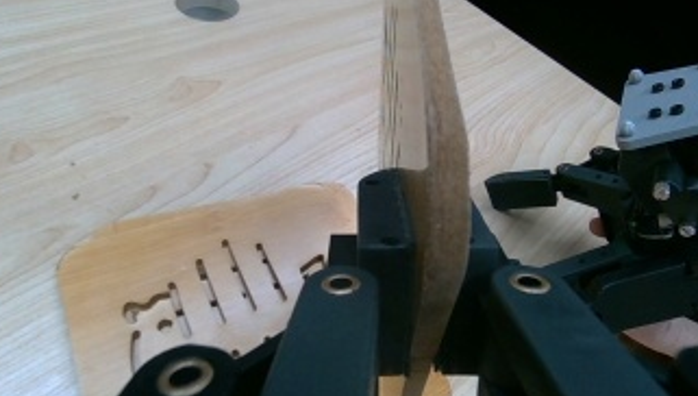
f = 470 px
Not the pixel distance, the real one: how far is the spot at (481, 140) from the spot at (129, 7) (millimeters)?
Approximately 279 millimeters.
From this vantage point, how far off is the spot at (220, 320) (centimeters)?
Approximately 21.4 centimeters.
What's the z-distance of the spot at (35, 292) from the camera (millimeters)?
Approximately 210 millimeters.
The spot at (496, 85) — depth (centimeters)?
Approximately 39.1 centimeters.
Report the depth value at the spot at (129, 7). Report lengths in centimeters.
Approximately 34.7 centimeters.
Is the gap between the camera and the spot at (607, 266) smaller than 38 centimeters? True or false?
True.
